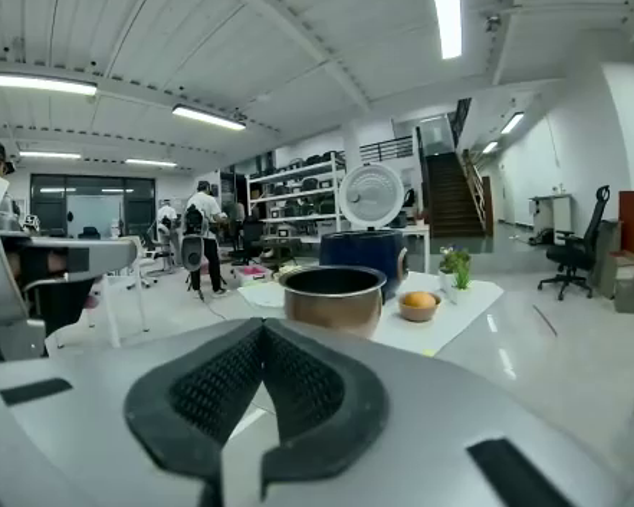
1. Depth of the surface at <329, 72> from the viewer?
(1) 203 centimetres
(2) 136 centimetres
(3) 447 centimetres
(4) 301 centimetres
1
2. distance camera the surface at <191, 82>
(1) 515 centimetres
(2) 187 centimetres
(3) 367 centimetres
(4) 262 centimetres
2
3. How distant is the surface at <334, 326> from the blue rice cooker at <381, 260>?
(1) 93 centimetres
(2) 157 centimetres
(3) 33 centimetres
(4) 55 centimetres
3
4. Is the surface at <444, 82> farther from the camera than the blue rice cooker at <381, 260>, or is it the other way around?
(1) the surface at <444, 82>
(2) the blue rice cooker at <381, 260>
1
